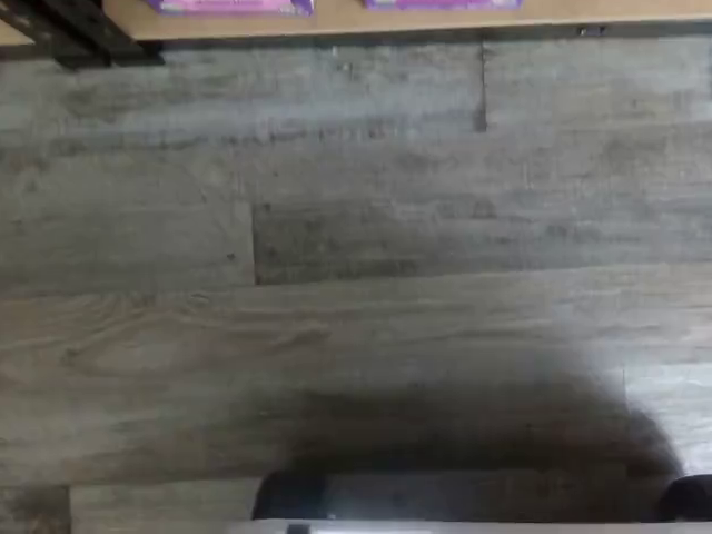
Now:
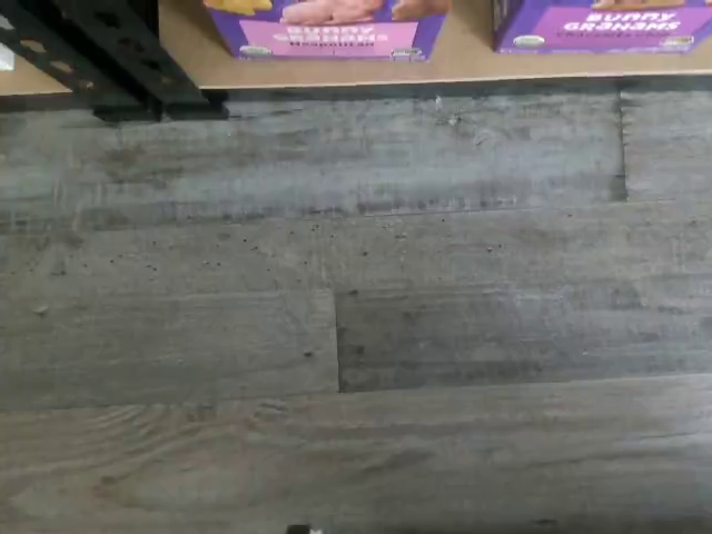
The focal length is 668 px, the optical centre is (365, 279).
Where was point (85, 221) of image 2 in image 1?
[52, 149]
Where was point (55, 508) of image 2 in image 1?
[30, 376]
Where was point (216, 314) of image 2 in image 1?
[156, 223]
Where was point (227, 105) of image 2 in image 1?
[162, 54]
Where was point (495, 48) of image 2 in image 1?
[365, 5]
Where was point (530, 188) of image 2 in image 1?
[408, 122]
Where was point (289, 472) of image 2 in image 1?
[216, 348]
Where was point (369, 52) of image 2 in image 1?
[261, 8]
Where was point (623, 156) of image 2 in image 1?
[484, 95]
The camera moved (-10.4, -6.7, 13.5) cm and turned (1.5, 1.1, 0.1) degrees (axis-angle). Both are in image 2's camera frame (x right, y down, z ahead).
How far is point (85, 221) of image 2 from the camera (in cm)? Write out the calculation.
In image 1: (52, 149)
Lens distortion: small
With the camera's turn undone = (52, 149) rotated by (-1.5, -1.1, -0.1) degrees = (38, 167)
Parallax in y = 167 - 221 = -54 px
Pixels from centre = 167 - 279 = -112 px
Depth = (focal length · move down - pixels from centre · move ahead) / parallax = (668 · (-6.7) - (-112) · 13.5) / (-54) = (-4475.6 - (-1512)) / (-54) = -2963.6 / (-54) = 54.9 cm
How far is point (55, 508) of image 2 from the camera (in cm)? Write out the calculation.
In image 1: (30, 376)
Lens distortion: small
With the camera's turn undone = (30, 376) rotated by (-1.5, -1.1, -0.1) degrees = (13, 396)
Parallax in y = 396 - 508 = -112 px
Pixels from centre = 396 - 279 = 117 px
Depth = (focal length · move down - pixels from centre · move ahead) / parallax = (668 · (-6.7) - 117 · 13.5) / (-112) = (-4475.6 - 1579.5) / (-112) = -6055.1 / (-112) = 54.1 cm
